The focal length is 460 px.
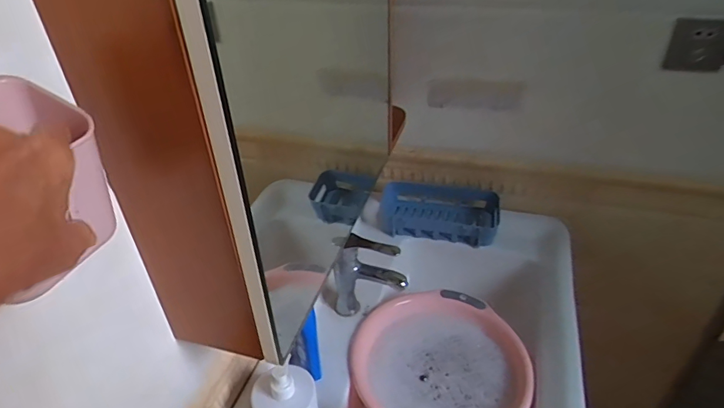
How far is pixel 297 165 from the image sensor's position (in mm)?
1327

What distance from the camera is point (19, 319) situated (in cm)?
46.5

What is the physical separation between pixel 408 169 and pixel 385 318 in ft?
1.404

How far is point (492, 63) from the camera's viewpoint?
1129 mm

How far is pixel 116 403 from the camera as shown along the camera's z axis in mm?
518

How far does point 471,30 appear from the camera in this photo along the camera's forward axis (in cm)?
106.4

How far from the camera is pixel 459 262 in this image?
111.0cm

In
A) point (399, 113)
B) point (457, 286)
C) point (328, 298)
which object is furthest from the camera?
point (457, 286)

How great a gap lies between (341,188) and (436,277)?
1.133ft

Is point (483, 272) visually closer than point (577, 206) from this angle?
Yes

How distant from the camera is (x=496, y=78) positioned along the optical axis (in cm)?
108.2

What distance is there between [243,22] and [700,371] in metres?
1.643

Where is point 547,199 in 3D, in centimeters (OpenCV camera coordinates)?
(55.8, -1.5, 137.7)

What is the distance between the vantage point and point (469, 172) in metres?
1.175

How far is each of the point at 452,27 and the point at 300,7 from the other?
0.364 meters

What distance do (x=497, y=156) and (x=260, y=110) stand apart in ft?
2.155

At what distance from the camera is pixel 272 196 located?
4.134 feet

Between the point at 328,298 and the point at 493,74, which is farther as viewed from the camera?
the point at 493,74

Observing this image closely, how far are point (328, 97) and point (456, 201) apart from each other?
42.0 cm

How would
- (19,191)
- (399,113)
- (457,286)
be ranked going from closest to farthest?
(19,191)
(399,113)
(457,286)

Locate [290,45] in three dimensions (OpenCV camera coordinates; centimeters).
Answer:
(-17.8, -39.5, 114.7)

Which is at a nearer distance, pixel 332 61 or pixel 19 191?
pixel 19 191

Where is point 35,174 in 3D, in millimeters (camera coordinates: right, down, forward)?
(-144, -13, 202)
